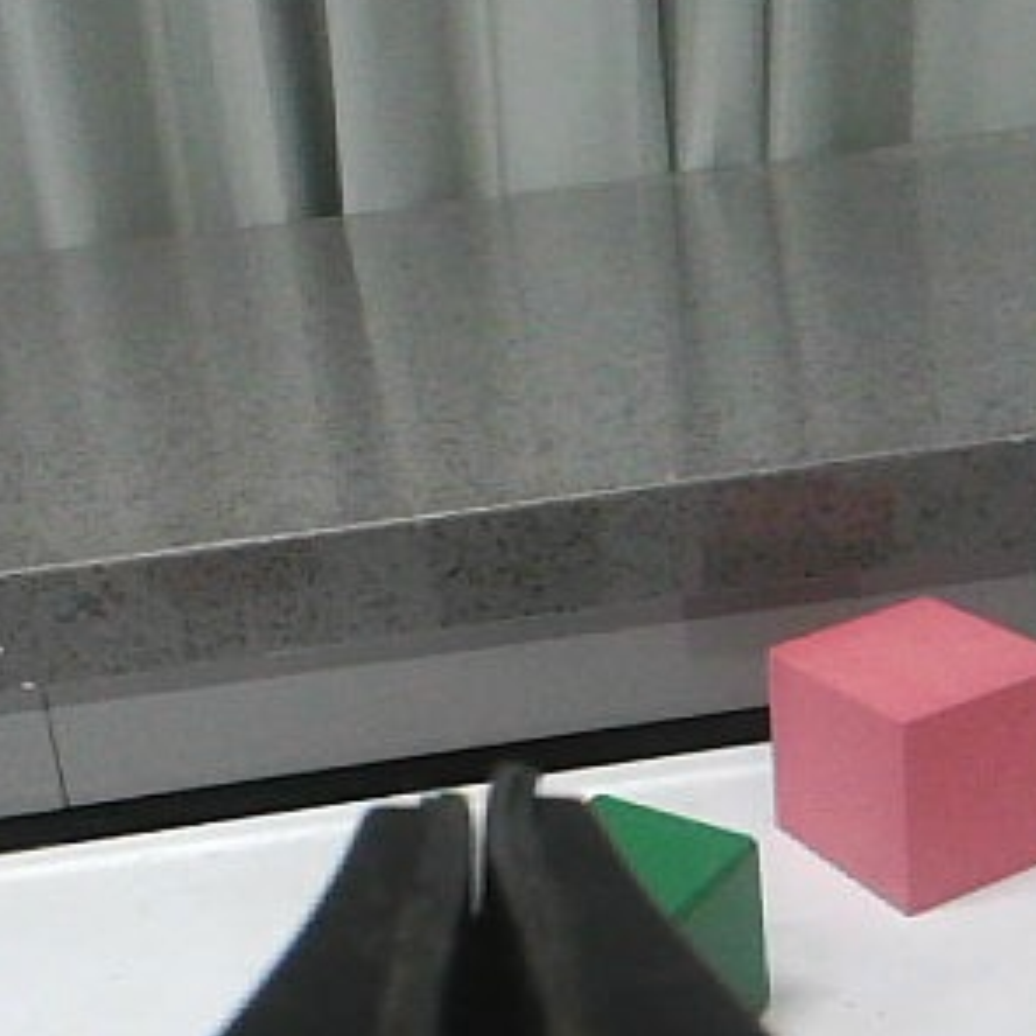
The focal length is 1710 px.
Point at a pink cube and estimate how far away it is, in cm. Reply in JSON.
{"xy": [925, 722], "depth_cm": 45.6}
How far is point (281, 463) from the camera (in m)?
0.605
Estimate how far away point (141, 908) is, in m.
0.522
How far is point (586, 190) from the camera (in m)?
1.120
